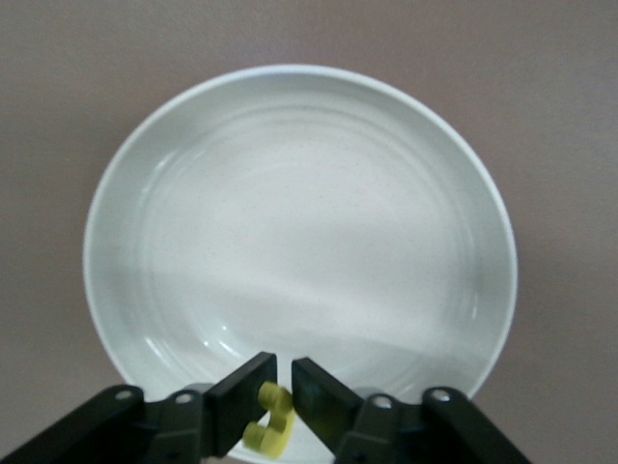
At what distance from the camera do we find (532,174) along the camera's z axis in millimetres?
173

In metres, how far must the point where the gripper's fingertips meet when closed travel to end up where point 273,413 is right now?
0.03

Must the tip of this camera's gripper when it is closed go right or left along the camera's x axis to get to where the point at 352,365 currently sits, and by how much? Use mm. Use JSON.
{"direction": "right", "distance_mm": 33}

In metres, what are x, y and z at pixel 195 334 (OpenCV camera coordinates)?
(-0.063, 0.055, 0.204)

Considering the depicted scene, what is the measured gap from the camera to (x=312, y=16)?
0.16 meters

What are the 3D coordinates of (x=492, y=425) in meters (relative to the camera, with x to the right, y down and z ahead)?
(0.046, 0.048, 0.093)

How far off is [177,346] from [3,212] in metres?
0.12

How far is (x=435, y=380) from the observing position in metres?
0.19

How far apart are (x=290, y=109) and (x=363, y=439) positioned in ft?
0.43

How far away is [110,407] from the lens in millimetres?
98

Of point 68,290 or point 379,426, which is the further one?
point 68,290

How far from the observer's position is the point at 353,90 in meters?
0.15

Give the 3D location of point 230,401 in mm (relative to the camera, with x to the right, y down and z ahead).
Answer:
(-25, 53, 116)

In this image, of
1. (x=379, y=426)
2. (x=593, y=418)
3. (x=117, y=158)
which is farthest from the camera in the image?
(x=593, y=418)

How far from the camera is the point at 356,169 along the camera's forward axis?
0.571 ft

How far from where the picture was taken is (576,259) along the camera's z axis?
0.18 m

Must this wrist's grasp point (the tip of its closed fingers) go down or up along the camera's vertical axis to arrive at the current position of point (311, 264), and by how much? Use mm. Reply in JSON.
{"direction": "up", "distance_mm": 44}

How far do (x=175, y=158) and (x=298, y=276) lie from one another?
0.08m

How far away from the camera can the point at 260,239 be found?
18.7 centimetres

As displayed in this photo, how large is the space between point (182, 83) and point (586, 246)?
0.685ft

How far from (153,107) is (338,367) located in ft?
0.54

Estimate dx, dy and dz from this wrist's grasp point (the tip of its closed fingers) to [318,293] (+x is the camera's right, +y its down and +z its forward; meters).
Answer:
(0.014, -0.029, 0.029)

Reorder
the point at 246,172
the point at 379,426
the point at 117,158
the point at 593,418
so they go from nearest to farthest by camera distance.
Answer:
the point at 379,426, the point at 117,158, the point at 246,172, the point at 593,418

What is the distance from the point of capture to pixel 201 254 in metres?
0.19

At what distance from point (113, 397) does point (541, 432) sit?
0.721 ft

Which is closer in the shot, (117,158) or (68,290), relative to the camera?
(117,158)
